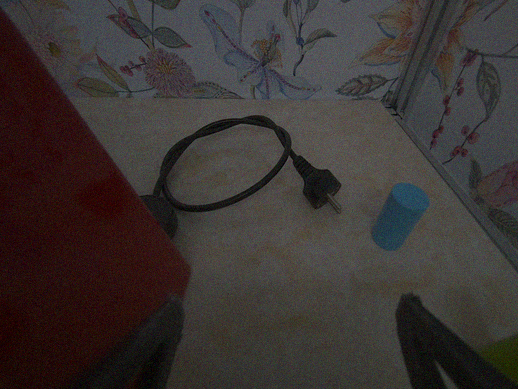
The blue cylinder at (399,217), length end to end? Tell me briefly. I'd guess 6.2 cm.
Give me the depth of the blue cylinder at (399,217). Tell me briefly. About 18.3 cm.
